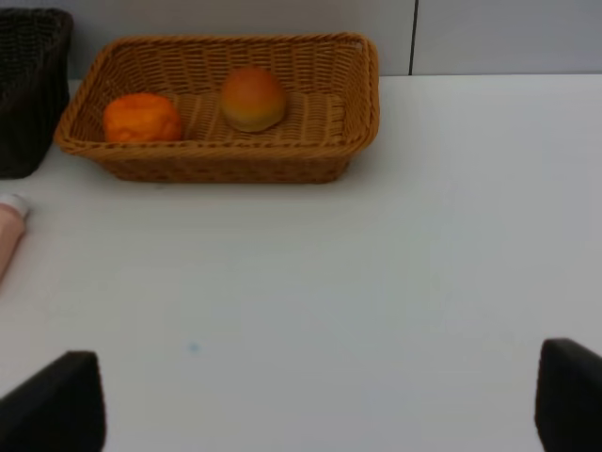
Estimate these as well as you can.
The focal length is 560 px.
Of pixel x=184, y=392 and pixel x=416, y=59, the one nearer the lens is pixel x=184, y=392.
Between pixel x=468, y=90 and pixel x=161, y=156, the one closer to the camera is pixel x=161, y=156.
In this image, the depth of pixel x=261, y=186 is roughly 55 cm.
Pixel x=585, y=62 appears at a camera distance of 62 cm.
The z-distance from the camera to pixel x=53, y=280 is 48 cm.
